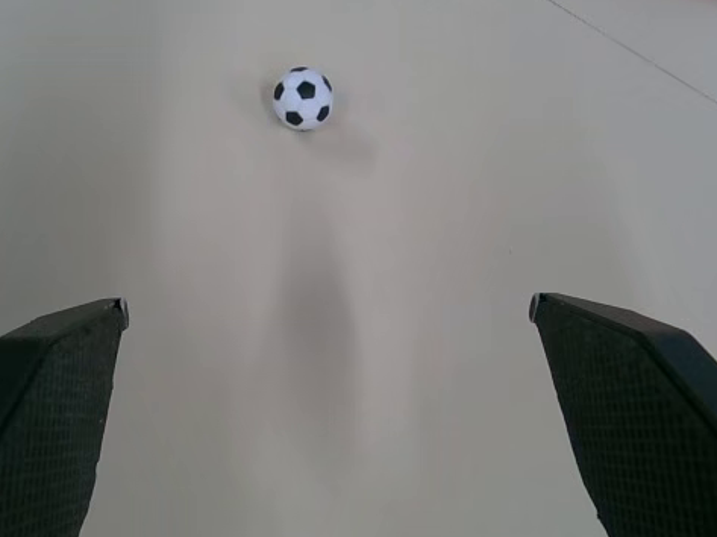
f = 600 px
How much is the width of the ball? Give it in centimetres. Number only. 2.2
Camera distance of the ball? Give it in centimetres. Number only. 22.4
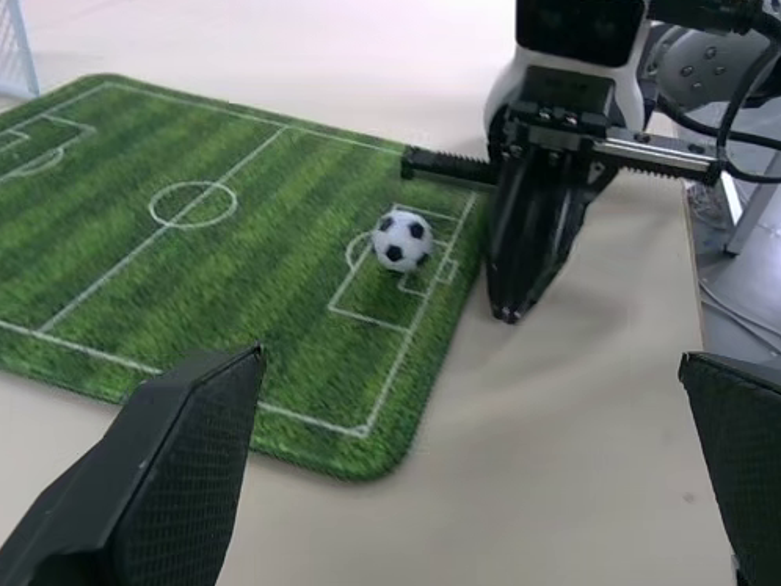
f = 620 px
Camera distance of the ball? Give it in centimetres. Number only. 21.3
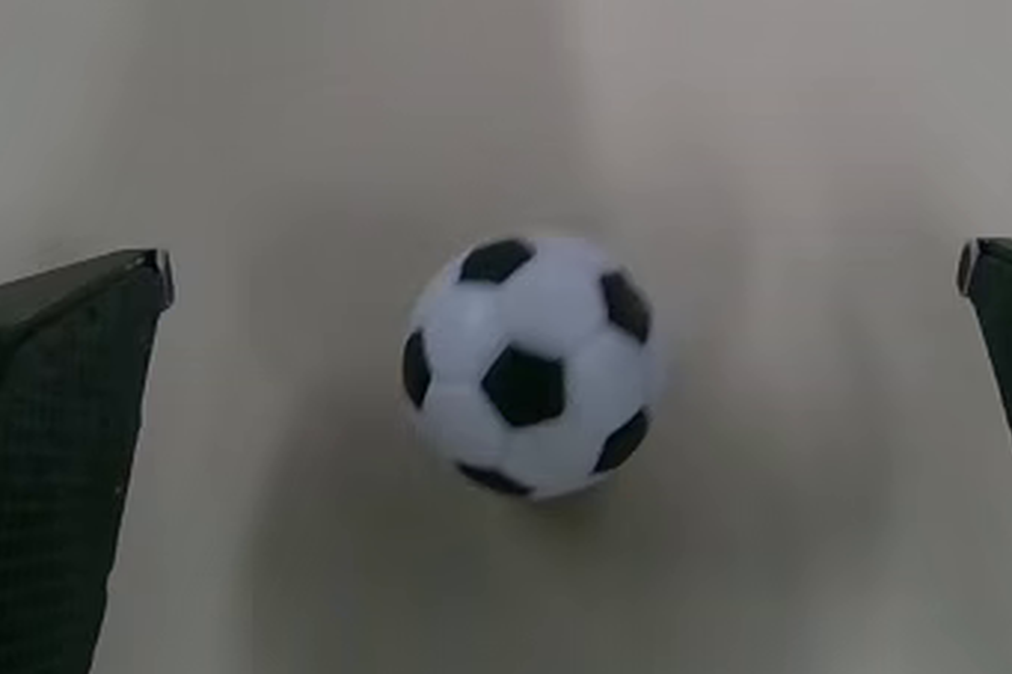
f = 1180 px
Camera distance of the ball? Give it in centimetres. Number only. 9.6
